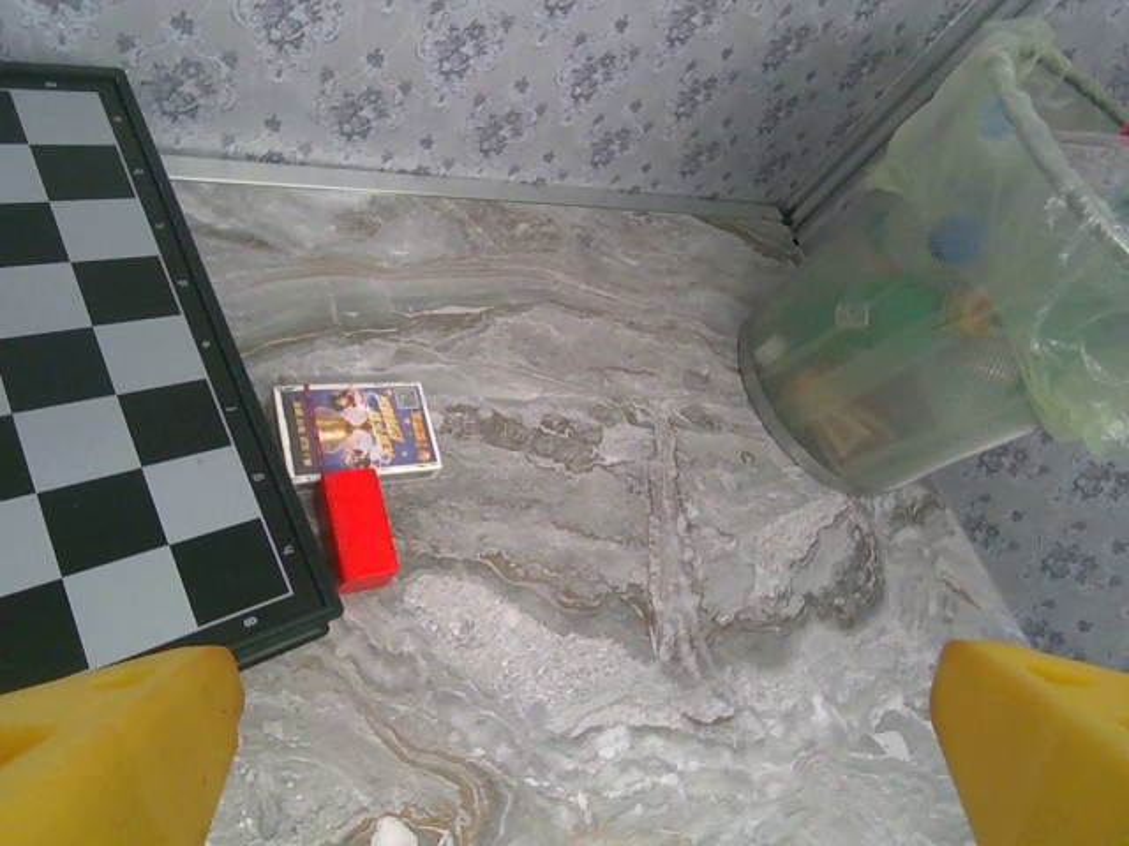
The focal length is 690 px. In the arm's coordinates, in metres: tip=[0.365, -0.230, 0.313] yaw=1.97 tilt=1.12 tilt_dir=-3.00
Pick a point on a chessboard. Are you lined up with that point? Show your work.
Chessboard: at (106, 353)
Where the gripper would land if lowered straight down: (278, 831)
Offset right in the picture ≈ -0.132 m
Offset up in the picture ≈ 0.191 m
Picture right, in the arm's axes = (cos(yaw), sin(yaw)) = (cos(1.97), sin(1.97)) = (-0.389, 0.921)
Picture up, in the arm's axes = (-sin(yaw), cos(yaw)) = (-0.921, -0.389)
Move = offset right × picture right + offset up × picture up = -0.132 × (-0.389, 0.921) + 0.191 × (-0.921, -0.389) = (-0.125, -0.196) m
Goal = tip + move = (0.365, -0.230) + (-0.125, -0.196) = (0.240, -0.426) m
Length of the move = √((-0.125)² + (-0.196)²) = 0.232 m
Lined up (within 0.02 m)? 0.232 ≥ 0.02, so no
